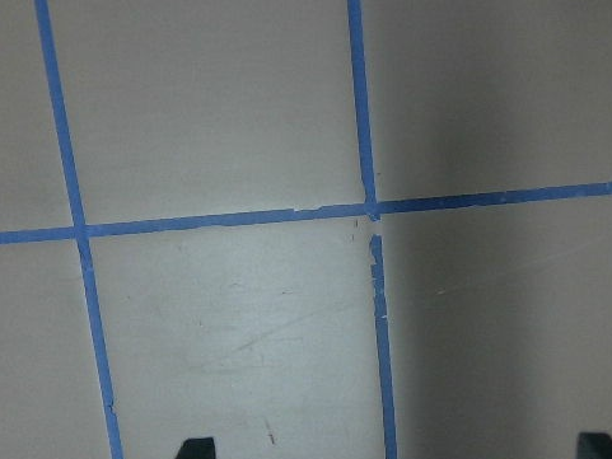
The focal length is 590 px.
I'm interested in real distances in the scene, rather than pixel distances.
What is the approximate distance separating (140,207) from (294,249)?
5.04 inches

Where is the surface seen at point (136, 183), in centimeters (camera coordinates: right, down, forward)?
(-13.5, -3.6, 48.2)

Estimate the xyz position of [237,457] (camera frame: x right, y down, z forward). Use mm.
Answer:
(-60, 199, 518)

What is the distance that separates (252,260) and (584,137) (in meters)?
0.28

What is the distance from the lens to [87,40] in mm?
465

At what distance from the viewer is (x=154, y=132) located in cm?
47.3

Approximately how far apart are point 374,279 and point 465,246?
0.08 m

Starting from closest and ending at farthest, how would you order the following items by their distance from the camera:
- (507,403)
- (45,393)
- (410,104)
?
(410,104) < (507,403) < (45,393)

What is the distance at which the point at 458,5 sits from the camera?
43.5 cm

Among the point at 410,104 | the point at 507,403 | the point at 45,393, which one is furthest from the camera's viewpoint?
the point at 45,393

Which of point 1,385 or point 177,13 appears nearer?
point 177,13

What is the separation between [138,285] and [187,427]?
0.13 metres

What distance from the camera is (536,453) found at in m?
0.49

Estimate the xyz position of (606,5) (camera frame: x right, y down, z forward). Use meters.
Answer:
(0.222, -0.166, 0.424)

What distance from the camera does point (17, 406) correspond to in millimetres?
528

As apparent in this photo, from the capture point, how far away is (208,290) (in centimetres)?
49.3

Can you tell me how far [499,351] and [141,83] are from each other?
358 millimetres

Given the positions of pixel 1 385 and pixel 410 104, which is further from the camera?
pixel 1 385

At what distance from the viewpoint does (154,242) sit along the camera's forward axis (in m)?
0.49

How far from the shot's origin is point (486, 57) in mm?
439

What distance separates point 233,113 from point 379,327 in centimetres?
20.8

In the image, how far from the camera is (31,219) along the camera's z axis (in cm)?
49.6

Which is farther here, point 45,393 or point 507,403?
point 45,393
